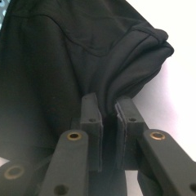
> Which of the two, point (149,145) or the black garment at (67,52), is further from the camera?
black garment at (67,52)
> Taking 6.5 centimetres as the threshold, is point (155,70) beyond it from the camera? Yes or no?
yes
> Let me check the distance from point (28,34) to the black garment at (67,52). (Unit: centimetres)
4.7
